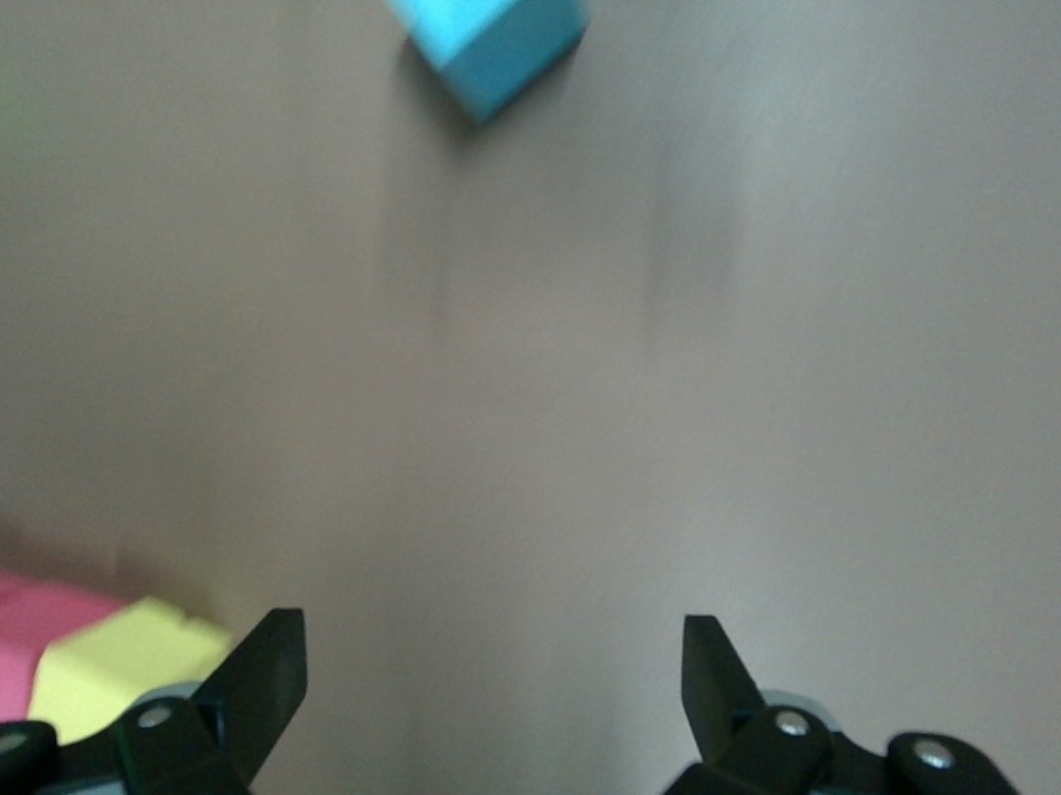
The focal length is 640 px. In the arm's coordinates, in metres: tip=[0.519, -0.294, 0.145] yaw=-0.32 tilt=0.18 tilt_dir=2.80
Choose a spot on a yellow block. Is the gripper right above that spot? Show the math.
Yellow block: pixel (93, 671)
Where the gripper would land: (571, 506)
Error right in the picture ~ -0.229 m
Error up in the picture ~ -0.077 m
Picture right, in the arm's axes = (cos(yaw), sin(yaw)) = (cos(-0.32), sin(-0.32)) = (0.949, -0.315)
Picture up, in the arm's axes = (-sin(yaw), cos(yaw)) = (0.315, 0.949)
Move = error right * picture right + error up * picture up = -0.229 * (0.949, -0.315) + (-0.077) * (0.315, 0.949) = (-0.242, -0.001) m
Target = tip + move = (0.519, -0.294) + (-0.242, -0.001) = (0.277, -0.295) m
Length of the move = sqrt((-0.242)**2 + (-0.001)**2) = 0.242 m
Lined up (within 0.02 m)? 0.242 >= 0.02, so no
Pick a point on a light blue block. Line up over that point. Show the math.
Light blue block: pixel (488, 48)
Where the gripper would land: (571, 506)
Error right in the picture ~ -0.025 m
Error up in the picture ~ 0.195 m
Picture right, in the arm's axes = (cos(yaw), sin(yaw)) = (cos(-0.32), sin(-0.32)) = (0.949, -0.315)
Picture up, in the arm's axes = (-sin(yaw), cos(yaw)) = (0.315, 0.949)
Move = error right * picture right + error up * picture up = -0.025 * (0.949, -0.315) + 0.195 * (0.315, 0.949) = (0.038, 0.193) m
Target = tip + move = (0.519, -0.294) + (0.038, 0.193) = (0.557, -0.101) m
Length of the move = sqrt(0.038**2 + 0.193**2) = 0.197 m
Lined up already (within 0.02 m)? 0.197 >= 0.02, so no
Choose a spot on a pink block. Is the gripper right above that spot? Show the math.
Pink block: pixel (42, 613)
Where the gripper would land: (571, 506)
Error right in the picture ~ -0.294 m
Error up in the picture ~ -0.065 m
Picture right, in the arm's axes = (cos(yaw), sin(yaw)) = (cos(-0.32), sin(-0.32)) = (0.949, -0.315)
Picture up, in the arm's axes = (-sin(yaw), cos(yaw)) = (0.315, 0.949)
Move = error right * picture right + error up * picture up = -0.294 * (0.949, -0.315) + (-0.065) * (0.315, 0.949) = (-0.299, 0.031) m
Target = tip + move = (0.519, -0.294) + (-0.299, 0.031) = (0.220, -0.263) m
Length of the move = sqrt((-0.299)**2 + 0.031**2) = 0.301 m
Lined up (within 0.02 m)? 0.301 >= 0.02, so no
